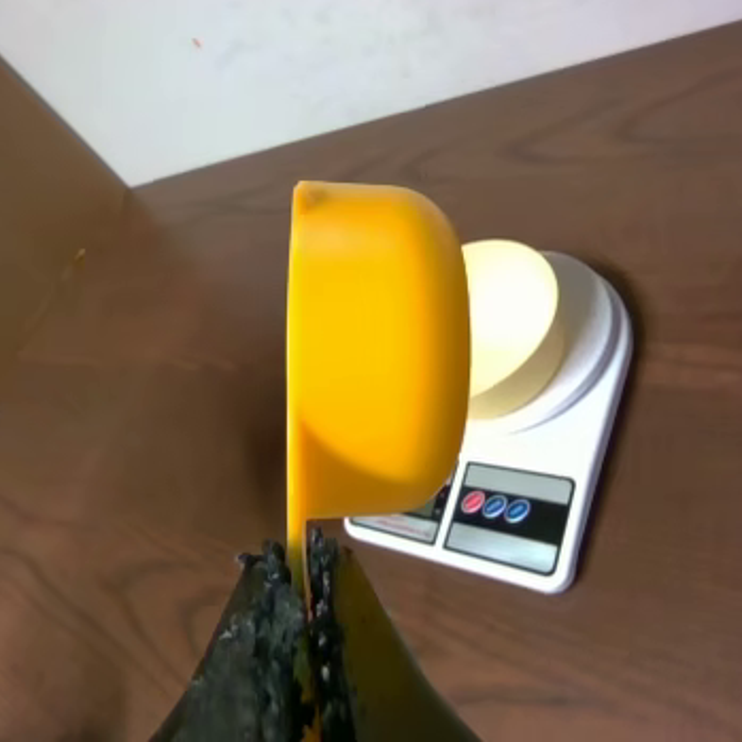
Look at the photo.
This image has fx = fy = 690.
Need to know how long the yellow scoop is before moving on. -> That's around 5 cm.
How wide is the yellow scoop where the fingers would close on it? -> I'd say 3 cm.
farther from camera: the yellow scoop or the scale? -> The farther one is the scale.
